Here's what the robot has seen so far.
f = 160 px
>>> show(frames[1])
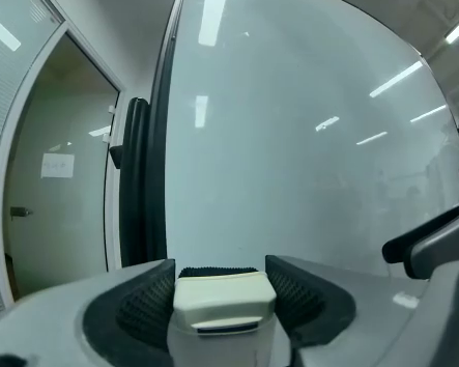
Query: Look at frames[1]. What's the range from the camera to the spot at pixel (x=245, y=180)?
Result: 0.142 metres.
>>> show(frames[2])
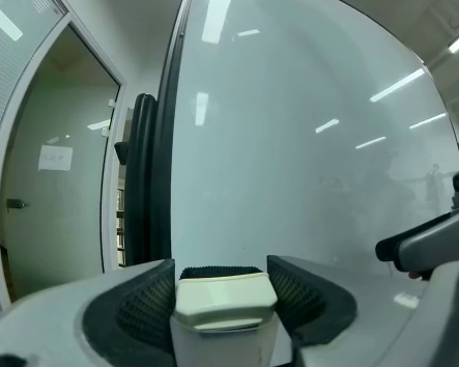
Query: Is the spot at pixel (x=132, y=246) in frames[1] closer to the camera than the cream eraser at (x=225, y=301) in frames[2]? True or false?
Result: False.
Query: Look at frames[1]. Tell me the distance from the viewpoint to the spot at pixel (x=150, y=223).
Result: 0.121 metres.
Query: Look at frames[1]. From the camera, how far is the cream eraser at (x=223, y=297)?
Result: 0.062 metres.
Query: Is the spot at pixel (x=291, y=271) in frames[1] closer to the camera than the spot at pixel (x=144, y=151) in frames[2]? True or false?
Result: True.
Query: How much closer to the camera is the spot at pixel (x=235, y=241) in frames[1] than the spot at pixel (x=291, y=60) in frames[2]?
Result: 0.046 metres.
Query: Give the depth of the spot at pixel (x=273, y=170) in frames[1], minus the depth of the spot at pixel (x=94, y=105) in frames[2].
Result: -0.849 metres.
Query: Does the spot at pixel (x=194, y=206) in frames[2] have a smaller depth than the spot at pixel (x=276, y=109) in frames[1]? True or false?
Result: True.
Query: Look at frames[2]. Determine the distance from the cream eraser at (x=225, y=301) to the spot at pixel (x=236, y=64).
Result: 0.222 metres.
